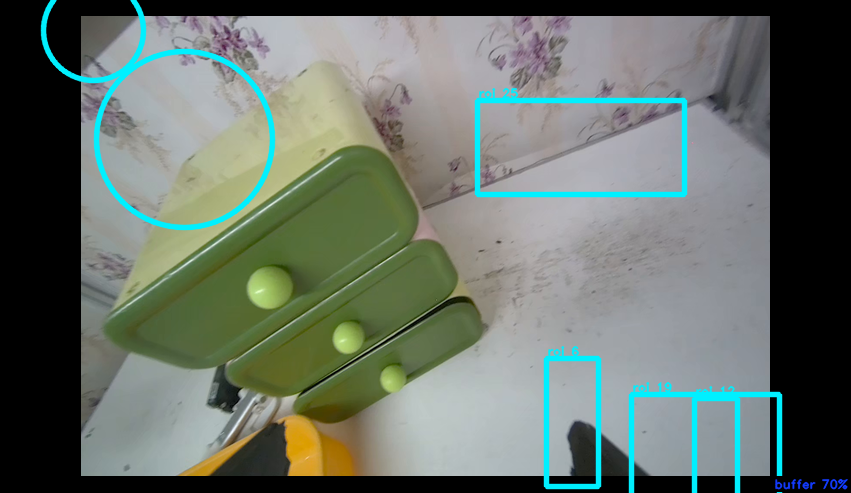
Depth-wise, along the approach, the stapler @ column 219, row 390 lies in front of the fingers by 22.0cm.
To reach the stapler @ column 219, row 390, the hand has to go left.
